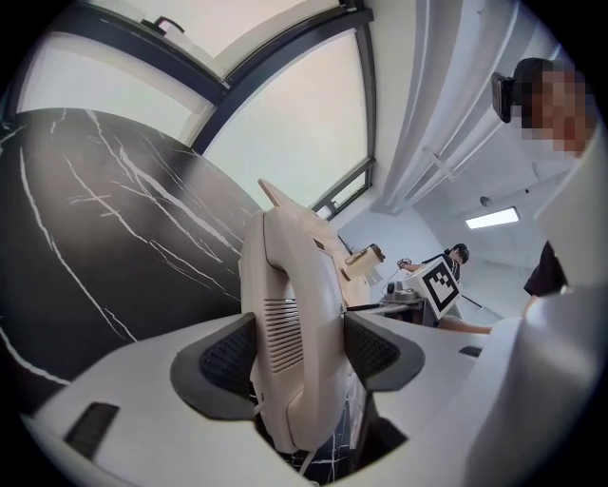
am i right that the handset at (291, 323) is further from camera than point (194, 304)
No.
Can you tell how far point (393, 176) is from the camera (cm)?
196.5 cm.
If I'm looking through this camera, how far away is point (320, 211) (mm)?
2405 mm.
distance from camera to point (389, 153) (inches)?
50.1 in.
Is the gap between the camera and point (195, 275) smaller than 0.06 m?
No.
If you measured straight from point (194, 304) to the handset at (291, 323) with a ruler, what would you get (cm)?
11.1 cm.
